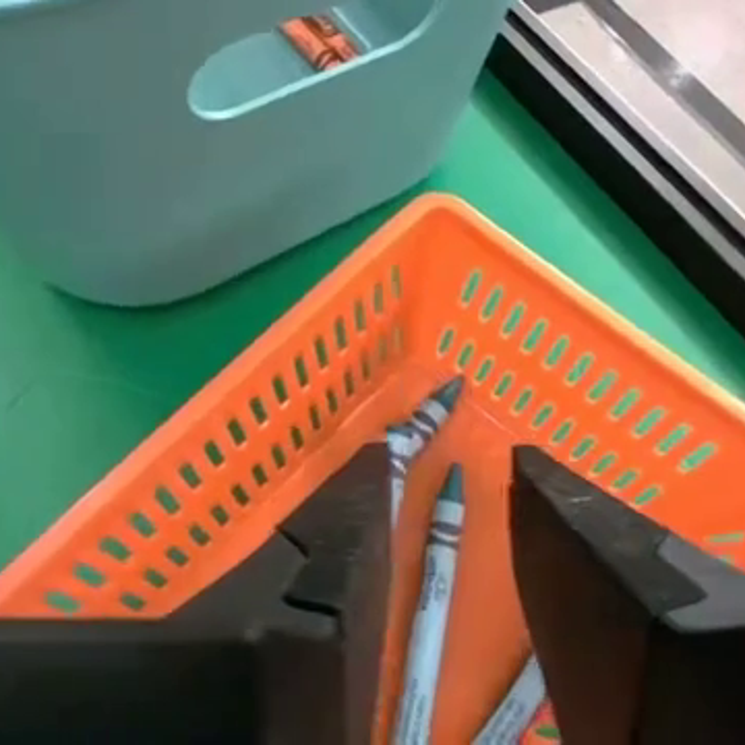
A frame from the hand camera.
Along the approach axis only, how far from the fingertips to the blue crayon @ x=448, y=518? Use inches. Around 2.3 inches.
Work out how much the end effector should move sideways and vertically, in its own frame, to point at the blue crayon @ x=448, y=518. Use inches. Right: 0.1 inches, down: 1.8 inches.
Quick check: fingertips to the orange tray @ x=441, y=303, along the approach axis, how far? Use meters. Around 0.086 meters.
